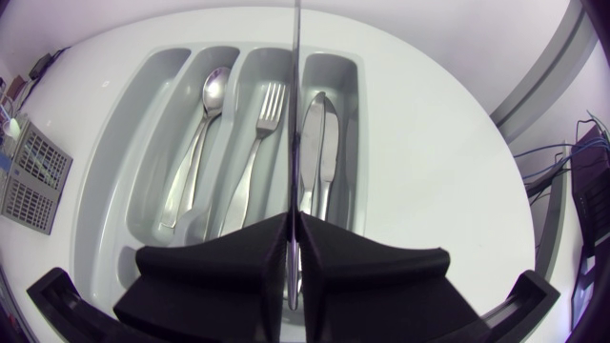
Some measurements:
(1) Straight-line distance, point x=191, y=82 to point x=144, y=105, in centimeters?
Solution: ~8.7 centimeters
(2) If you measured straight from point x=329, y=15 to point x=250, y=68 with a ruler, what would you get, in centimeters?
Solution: ~27.2 centimeters
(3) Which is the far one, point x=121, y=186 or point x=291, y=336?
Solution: point x=121, y=186
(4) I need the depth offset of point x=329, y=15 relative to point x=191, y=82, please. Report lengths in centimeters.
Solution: ~15.3 centimeters
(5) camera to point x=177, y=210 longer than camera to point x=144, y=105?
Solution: no
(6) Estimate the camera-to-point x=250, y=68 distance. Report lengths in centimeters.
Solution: ~22.3 centimeters
